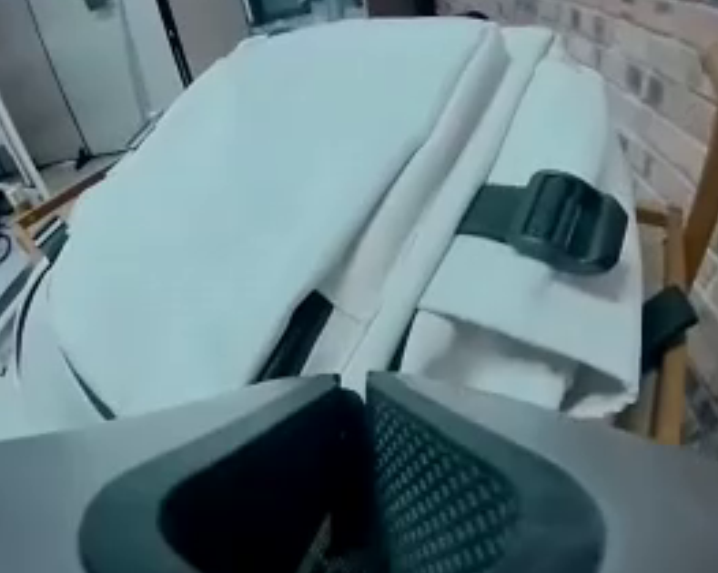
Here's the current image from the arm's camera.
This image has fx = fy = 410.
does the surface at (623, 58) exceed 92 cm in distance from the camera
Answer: no
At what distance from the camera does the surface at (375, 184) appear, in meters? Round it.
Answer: Its depth is about 0.16 m.
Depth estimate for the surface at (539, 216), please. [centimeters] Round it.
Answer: 13 cm.
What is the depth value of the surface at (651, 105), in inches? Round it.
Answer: Depth: 21 in.
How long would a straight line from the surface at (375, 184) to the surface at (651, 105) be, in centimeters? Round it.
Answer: Around 62 cm, point to point.
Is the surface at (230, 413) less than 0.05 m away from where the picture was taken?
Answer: no
